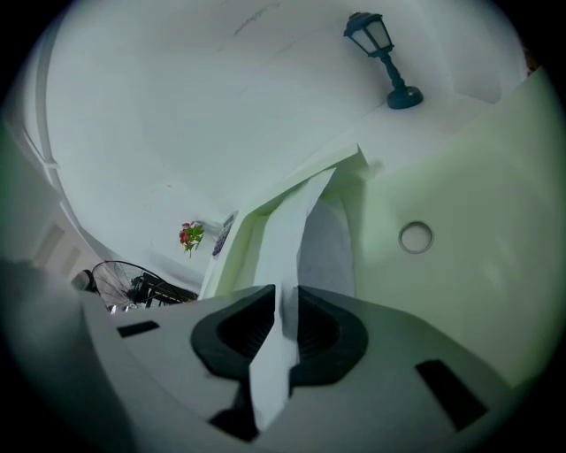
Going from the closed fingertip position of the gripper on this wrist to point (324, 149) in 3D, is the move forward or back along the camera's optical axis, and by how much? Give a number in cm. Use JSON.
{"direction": "forward", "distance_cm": 16.0}

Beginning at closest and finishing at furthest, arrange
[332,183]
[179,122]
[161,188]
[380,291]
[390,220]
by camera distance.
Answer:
[380,291] → [390,220] → [332,183] → [179,122] → [161,188]

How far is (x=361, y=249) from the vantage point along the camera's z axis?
0.114 metres

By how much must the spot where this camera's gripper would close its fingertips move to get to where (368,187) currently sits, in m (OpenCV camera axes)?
(0.107, -0.097, 0.033)

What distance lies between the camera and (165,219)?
0.469 m

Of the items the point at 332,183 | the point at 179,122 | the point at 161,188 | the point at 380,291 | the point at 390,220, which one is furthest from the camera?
the point at 161,188

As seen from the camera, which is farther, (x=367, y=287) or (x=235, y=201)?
(x=235, y=201)

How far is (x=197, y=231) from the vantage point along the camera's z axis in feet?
1.488

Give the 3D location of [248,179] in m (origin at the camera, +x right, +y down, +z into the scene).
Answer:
(-0.098, -0.124, 0.348)

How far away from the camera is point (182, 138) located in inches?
10.02

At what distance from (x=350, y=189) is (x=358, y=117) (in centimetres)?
21.5

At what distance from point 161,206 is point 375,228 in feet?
2.132

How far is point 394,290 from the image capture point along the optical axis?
0.252ft

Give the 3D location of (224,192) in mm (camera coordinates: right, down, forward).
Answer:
(-181, -97, 380)

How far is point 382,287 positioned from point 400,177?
116 mm

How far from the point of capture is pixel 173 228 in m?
0.511

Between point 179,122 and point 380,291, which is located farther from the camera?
point 179,122

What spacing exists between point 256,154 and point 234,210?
0.674ft

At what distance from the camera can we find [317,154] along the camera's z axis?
280mm

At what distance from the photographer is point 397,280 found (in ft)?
0.259

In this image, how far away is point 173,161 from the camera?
0.296 meters

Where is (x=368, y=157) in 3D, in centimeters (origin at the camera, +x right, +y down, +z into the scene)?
(12.3, -9.6, 16.3)

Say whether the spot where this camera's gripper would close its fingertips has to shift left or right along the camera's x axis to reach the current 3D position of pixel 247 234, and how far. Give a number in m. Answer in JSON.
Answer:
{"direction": "left", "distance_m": 0.056}

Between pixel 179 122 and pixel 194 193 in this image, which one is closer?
pixel 179 122

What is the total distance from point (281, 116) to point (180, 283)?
5.806 feet

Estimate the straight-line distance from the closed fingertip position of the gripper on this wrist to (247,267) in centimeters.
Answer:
11.7

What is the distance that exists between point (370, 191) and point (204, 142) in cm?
36.3
